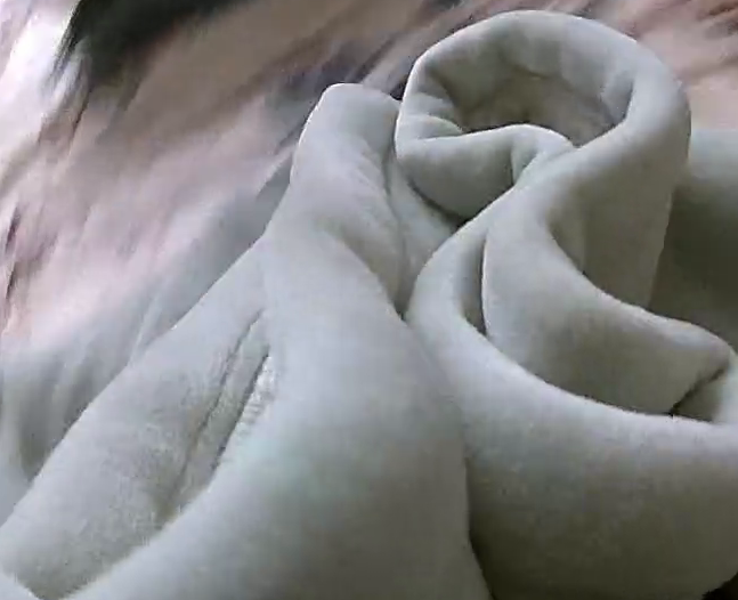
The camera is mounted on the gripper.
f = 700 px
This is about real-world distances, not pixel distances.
[request] From the spot at [697, 358], how far is the spot at [651, 350]? A rough figure will do. Don't use digits.
[reply] six millimetres
[request] Can you tell how far the spot at [600, 520] is from the camera? A rough figure will do. Don't use digits.
[reply] sixty-three millimetres
[request] For this image, determine the depth of the spot at [550, 346]. A rough figure will do. Don't use digits.
[reply] seventy-six millimetres
[request] What depth would a depth sensor at the camera report for the spot at [651, 350]? A rough figure will do. Don't use digits.
[reply] seventy-five millimetres
[request] Based on this photo, what's the distance between the spot at [540, 515] and the spot at [550, 346]? A rough figure will do. Don't use digits.
[reply] twenty millimetres
